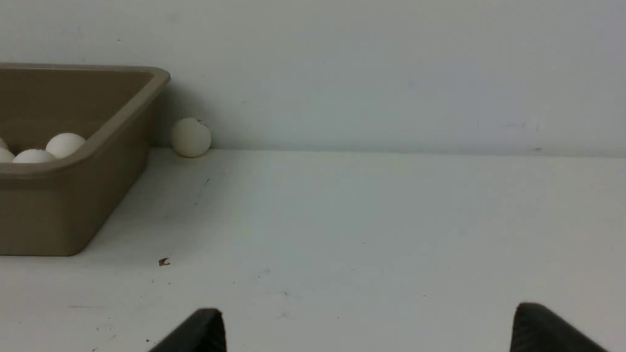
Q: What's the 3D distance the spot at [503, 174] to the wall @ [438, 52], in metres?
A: 0.138 metres
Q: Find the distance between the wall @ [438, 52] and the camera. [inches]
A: 21.7 inches
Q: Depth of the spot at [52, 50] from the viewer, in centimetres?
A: 58.8 centimetres
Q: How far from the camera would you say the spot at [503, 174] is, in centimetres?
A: 54.5 centimetres
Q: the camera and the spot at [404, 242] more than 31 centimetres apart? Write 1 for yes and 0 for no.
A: 1
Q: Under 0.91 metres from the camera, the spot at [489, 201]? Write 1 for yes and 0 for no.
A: 1
